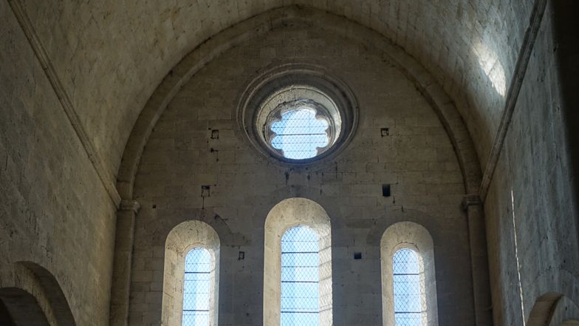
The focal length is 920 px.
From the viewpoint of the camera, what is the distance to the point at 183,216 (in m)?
15.7

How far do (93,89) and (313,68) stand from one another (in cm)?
453

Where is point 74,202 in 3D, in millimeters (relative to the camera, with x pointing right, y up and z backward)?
(-3085, -562, -13183)

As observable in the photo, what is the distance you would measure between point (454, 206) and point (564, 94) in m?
6.49

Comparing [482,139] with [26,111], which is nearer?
[26,111]

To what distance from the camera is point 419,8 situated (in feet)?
50.1

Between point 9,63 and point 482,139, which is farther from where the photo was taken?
point 482,139

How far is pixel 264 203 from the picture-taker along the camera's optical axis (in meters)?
15.8

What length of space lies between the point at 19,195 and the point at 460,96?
7983 mm

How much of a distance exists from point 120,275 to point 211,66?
428 centimetres

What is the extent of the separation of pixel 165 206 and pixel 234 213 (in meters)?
1.20

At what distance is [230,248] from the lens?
50.8 ft

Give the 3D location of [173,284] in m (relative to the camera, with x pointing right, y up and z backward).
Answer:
(-1.98, -2.08, -15.73)

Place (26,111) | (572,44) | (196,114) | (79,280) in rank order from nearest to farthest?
(572,44) → (26,111) → (79,280) → (196,114)

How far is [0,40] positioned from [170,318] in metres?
6.52

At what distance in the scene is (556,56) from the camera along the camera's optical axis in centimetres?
957

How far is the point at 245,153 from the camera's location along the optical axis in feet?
53.2

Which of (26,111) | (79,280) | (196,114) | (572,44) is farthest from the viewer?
(196,114)

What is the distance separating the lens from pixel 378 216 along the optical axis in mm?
15607

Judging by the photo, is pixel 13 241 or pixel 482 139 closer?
pixel 13 241

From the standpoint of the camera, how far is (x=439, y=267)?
15.2 m

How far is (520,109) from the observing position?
1221cm

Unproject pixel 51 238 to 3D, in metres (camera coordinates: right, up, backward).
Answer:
(-3.15, -0.99, -12.09)
